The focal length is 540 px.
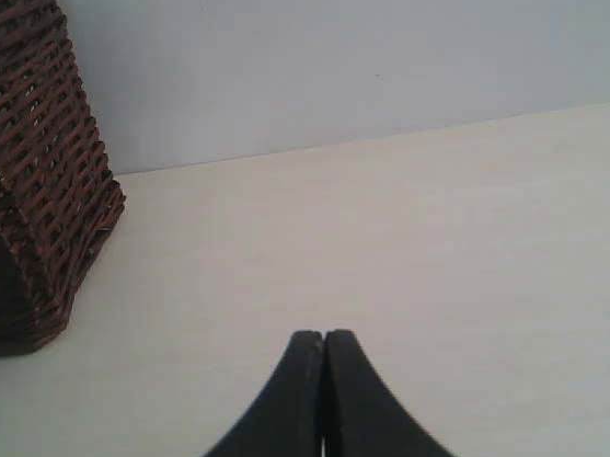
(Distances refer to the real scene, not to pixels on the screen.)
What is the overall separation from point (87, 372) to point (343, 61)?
43.0cm

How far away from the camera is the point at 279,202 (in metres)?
0.578

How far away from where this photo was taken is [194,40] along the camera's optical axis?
2.006ft

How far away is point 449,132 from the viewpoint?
26.41 inches

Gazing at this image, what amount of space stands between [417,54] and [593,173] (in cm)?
23.6

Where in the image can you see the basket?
(32, 164)

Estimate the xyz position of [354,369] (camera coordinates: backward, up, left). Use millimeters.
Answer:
(-97, -25, -9)

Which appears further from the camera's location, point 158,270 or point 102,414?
point 158,270

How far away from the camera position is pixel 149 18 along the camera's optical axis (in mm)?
596

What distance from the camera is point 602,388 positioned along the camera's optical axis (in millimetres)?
327

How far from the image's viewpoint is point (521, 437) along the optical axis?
1.010 ft

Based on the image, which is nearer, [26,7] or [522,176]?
[26,7]

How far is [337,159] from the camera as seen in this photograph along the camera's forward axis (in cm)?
64.9

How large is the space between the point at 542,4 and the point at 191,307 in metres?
0.507

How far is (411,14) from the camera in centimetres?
60.5

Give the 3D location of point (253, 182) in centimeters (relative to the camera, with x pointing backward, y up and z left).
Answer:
(-62.7, 5.3, 6.0)

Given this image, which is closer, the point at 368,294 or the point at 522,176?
the point at 368,294

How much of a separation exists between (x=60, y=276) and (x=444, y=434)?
0.316 meters
